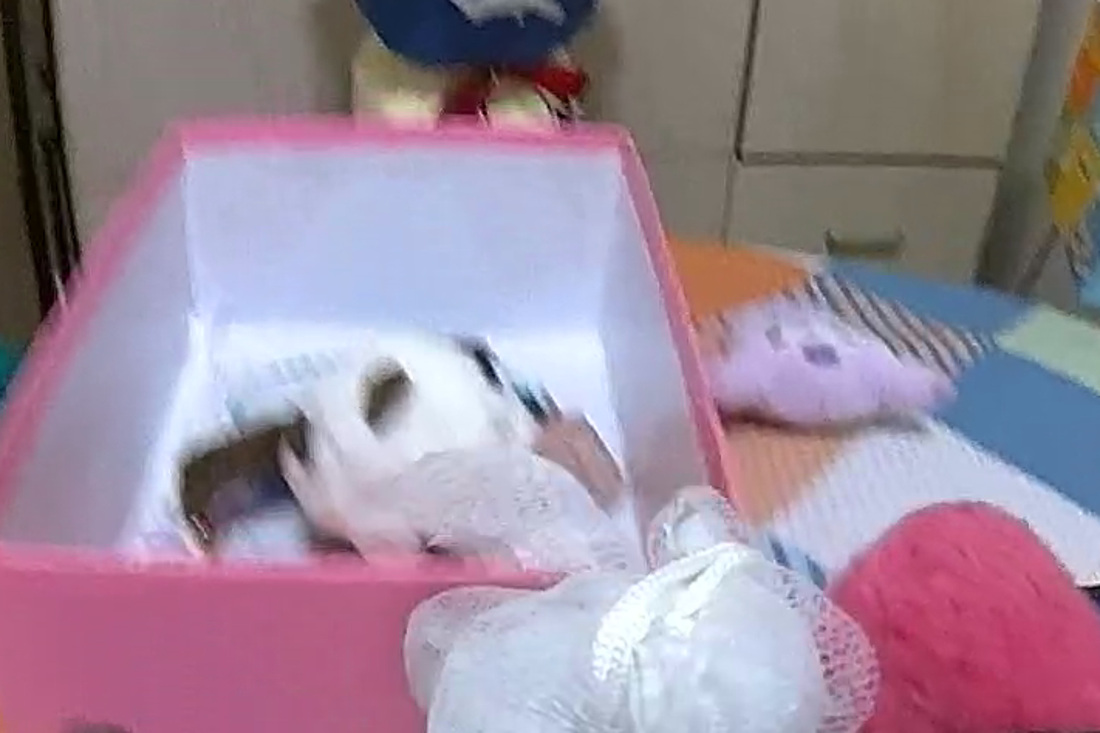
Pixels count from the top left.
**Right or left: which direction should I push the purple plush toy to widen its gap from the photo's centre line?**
Right

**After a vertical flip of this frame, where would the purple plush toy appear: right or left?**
Right

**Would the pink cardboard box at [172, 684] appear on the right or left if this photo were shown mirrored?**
Right

